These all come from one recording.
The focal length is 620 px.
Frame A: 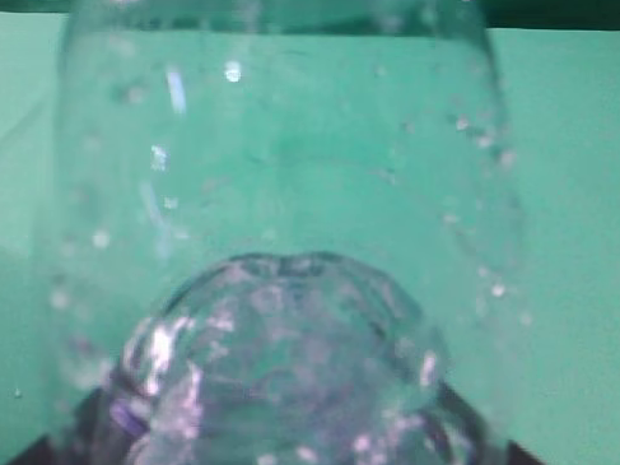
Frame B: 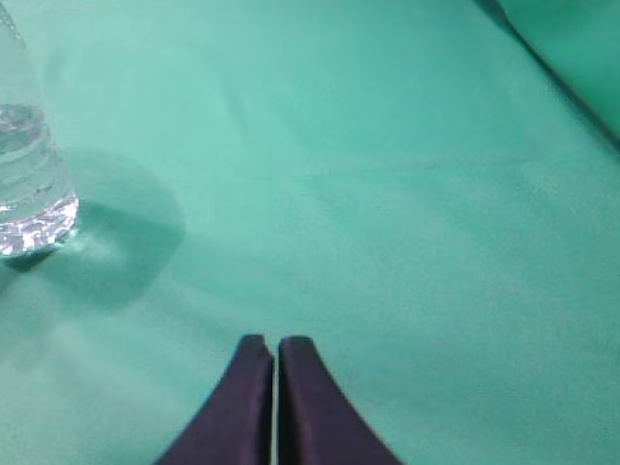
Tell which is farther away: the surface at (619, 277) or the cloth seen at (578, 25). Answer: the cloth seen at (578, 25)
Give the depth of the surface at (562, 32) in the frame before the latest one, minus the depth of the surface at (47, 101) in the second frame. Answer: -63 millimetres
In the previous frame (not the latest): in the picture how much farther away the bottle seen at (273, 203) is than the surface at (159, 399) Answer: 191 millimetres
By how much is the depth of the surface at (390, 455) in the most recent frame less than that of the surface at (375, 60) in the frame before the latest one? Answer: 309 millimetres
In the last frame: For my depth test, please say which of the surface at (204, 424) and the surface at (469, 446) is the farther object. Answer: the surface at (469, 446)
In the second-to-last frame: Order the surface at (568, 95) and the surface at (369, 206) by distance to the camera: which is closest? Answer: the surface at (369, 206)
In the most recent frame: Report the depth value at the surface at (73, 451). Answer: 250 millimetres
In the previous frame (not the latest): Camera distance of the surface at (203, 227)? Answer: 276 millimetres
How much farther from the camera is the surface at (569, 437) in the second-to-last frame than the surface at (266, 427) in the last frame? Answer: 92 millimetres
